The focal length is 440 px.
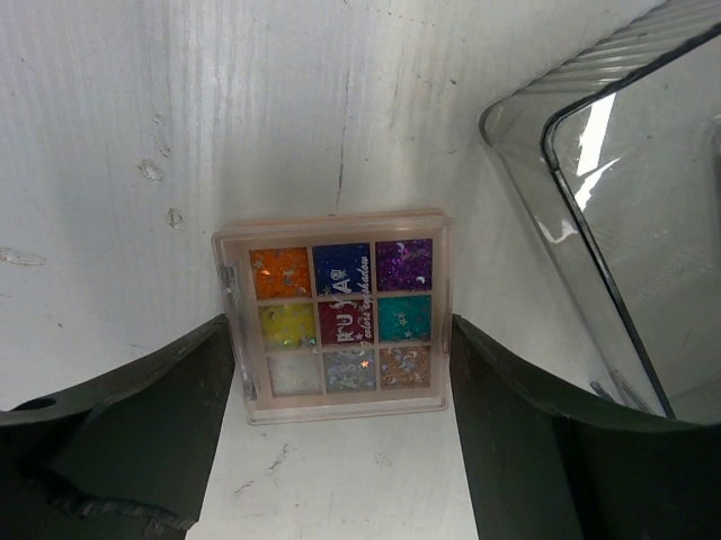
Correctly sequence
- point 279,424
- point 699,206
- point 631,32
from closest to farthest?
point 631,32, point 699,206, point 279,424

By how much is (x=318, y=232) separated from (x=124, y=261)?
2.46 inches

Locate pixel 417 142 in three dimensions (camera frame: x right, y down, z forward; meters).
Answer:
(0.016, -0.039, 0.128)

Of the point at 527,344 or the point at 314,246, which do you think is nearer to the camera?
the point at 314,246

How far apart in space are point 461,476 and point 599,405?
0.406 feet

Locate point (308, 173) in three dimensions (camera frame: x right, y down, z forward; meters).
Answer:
(-0.016, -0.030, 0.130)

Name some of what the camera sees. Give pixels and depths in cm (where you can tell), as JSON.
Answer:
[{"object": "open drawer", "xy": [586, 203]}, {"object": "small multicolour glitter eyeshadow palette", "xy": [339, 316], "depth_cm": 14.6}]

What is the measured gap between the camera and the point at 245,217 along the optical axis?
13.5 cm

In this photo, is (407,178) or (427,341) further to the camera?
(427,341)

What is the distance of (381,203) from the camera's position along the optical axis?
13.5 centimetres

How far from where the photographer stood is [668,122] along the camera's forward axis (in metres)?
0.13

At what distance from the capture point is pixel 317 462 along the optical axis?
0.18 m

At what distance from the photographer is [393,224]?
13.6cm

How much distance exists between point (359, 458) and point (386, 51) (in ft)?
0.48

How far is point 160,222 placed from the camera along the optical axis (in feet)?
0.44

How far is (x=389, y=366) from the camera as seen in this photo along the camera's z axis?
156 mm

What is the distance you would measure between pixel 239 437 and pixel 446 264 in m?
0.10

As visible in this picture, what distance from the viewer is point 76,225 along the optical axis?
0.438 ft
